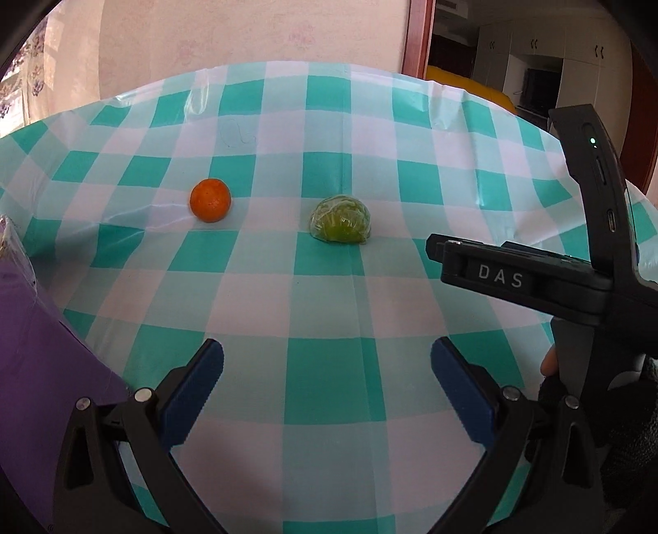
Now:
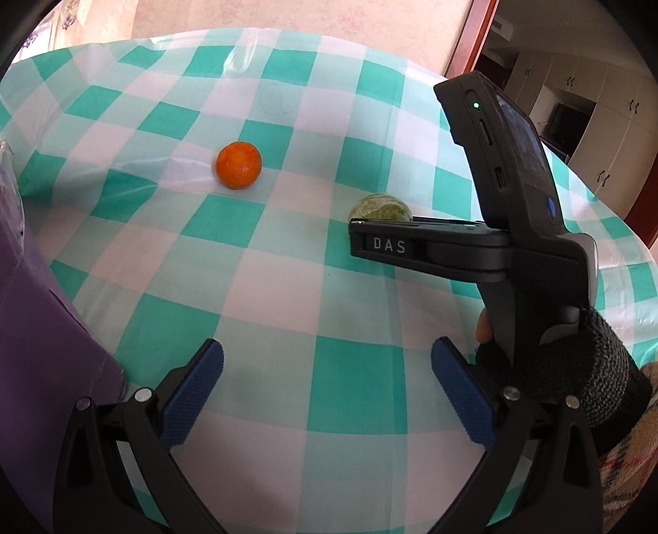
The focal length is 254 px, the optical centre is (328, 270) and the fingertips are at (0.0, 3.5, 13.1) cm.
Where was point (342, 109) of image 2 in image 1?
[296, 127]
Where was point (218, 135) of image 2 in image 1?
[190, 176]
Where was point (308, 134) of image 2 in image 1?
[269, 158]
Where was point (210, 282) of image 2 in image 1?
[195, 306]
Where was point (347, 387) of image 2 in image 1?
[320, 382]
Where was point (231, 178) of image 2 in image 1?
[205, 213]
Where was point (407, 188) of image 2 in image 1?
[372, 187]
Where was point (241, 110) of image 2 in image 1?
[207, 149]
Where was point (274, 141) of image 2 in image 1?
[240, 171]
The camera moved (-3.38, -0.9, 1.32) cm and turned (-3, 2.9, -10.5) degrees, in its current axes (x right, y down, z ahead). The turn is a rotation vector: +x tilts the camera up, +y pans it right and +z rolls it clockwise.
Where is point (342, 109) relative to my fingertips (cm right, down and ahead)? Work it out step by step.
In image 1: (296, 127)
Lens distortion: too large to triangulate
Estimated depth ~ 24.2 cm
Right of the camera ~ 1.6 cm
Down from the camera ~ -18.1 cm
From the fingertips = (right, down, depth) - fingertips = (1.6, -18.1, 24.2) - (0.0, 3.5, 13.1) = (1.6, -21.6, 11.1) cm
Would the fingertips close on that exact spot? no
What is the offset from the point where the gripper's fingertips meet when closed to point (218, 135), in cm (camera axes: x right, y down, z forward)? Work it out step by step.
In image 1: (190, 176)
Lens distortion: too large to triangulate
Estimated depth ~ 22.7 cm
Right of the camera ~ -11.8 cm
Down from the camera ~ -14.6 cm
From the fingertips = (right, down, depth) - fingertips = (-11.8, -14.6, 22.7) - (0.0, 3.5, 13.1) = (-11.8, -18.1, 9.6) cm
Would the fingertips close on that exact spot? no
